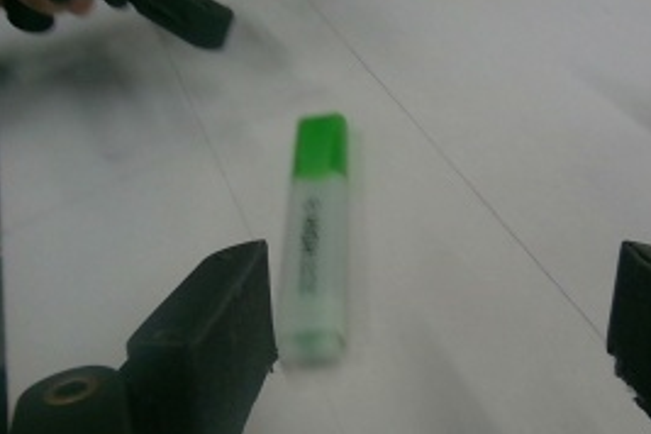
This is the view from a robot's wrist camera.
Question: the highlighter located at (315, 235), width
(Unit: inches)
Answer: 1.1

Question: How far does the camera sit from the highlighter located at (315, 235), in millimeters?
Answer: 206

